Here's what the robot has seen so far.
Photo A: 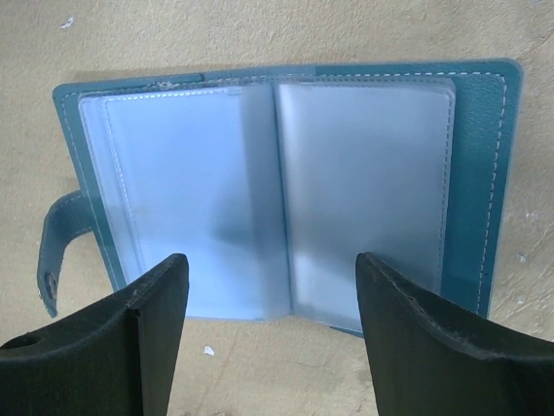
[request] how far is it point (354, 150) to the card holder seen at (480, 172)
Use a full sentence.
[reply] distance from point (354, 150) to the card holder seen at (480, 172) is roughly 4.4 cm
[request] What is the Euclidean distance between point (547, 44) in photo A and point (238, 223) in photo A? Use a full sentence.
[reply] Going straight from point (547, 44) in photo A to point (238, 223) in photo A covers 11.8 cm.
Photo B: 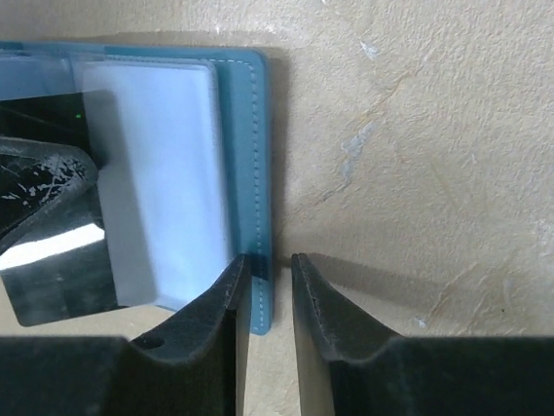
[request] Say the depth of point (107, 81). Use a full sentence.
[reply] Along the camera's viewing axis, point (107, 81) is 14.0 cm out.
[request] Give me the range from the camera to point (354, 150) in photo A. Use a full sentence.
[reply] Point (354, 150) in photo A appears at a camera distance of 15.0 cm.
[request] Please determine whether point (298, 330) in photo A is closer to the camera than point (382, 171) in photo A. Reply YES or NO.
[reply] NO
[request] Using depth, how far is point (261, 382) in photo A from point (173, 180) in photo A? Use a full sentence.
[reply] Taking depth into account, point (261, 382) in photo A and point (173, 180) in photo A are 11.2 cm apart.
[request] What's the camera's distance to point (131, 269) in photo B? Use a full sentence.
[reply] In camera coordinates, point (131, 269) in photo B has a depth of 16.5 cm.
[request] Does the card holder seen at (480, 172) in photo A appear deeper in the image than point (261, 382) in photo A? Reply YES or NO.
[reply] NO
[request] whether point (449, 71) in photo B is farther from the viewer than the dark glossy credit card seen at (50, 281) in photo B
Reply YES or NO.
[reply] NO
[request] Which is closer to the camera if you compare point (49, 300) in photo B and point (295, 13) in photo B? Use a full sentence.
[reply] Between point (295, 13) in photo B and point (49, 300) in photo B, the nearer to the camera turns out to be point (295, 13) in photo B.
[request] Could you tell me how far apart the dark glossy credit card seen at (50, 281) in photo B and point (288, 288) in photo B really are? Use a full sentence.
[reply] The distance of the dark glossy credit card seen at (50, 281) in photo B from point (288, 288) in photo B is about 9.2 cm.
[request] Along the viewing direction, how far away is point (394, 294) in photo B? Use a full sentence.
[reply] The estimated depth of point (394, 294) in photo B from the camera is 14.3 cm.
